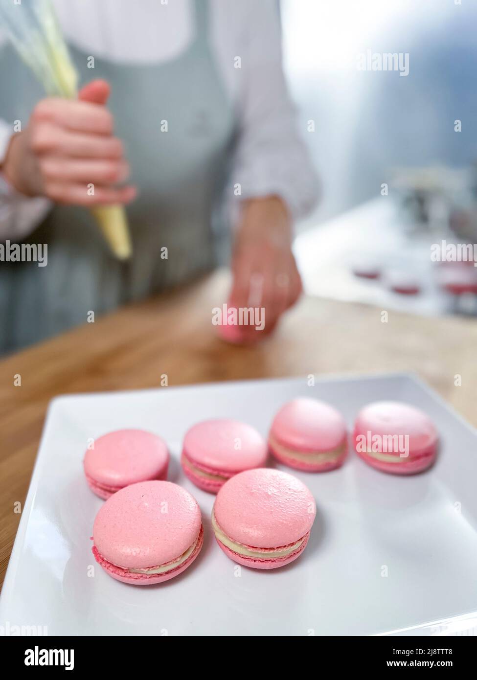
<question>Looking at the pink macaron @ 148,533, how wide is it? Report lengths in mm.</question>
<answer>45 mm</answer>
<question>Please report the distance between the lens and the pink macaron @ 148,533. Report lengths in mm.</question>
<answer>290 mm</answer>
